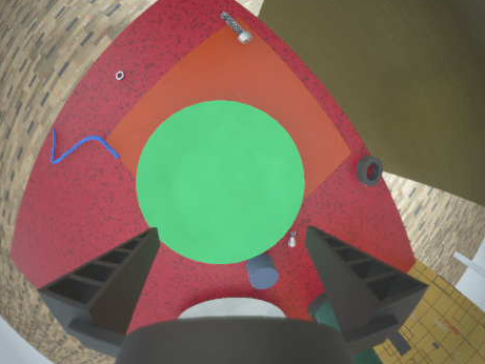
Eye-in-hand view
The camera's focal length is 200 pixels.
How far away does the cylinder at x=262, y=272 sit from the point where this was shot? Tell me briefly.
About 288 millimeters.
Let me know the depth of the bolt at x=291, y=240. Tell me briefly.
Looks like 318 millimeters.
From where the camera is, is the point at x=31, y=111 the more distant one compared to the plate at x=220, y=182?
yes
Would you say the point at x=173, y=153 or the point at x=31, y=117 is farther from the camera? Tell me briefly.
the point at x=31, y=117
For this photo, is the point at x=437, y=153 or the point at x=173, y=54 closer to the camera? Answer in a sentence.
That's the point at x=173, y=54.
